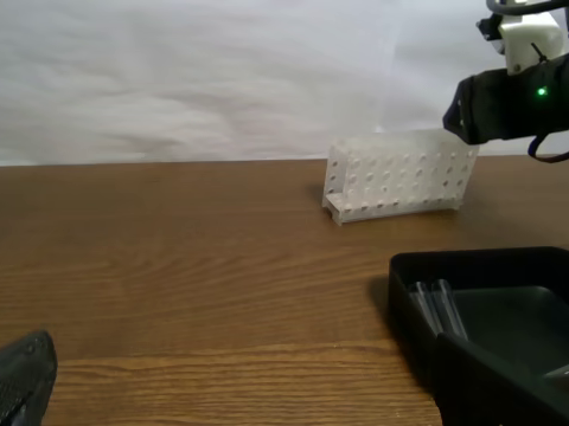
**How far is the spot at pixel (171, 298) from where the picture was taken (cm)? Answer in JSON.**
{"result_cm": 35.0}

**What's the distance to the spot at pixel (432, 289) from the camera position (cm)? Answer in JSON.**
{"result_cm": 38.3}

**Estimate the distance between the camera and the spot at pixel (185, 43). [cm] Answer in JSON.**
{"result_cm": 52.4}

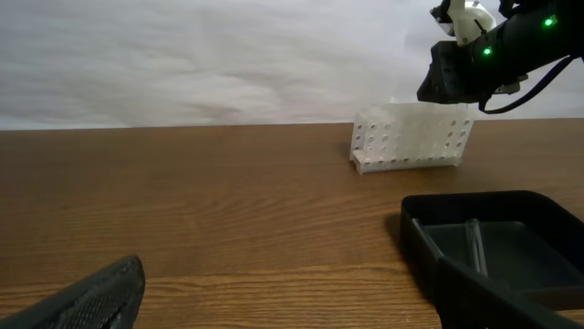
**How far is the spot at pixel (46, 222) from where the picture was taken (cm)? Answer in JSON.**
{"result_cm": 36.8}

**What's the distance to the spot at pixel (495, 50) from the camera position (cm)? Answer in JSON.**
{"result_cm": 29.7}

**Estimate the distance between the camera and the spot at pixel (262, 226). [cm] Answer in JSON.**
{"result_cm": 36.7}

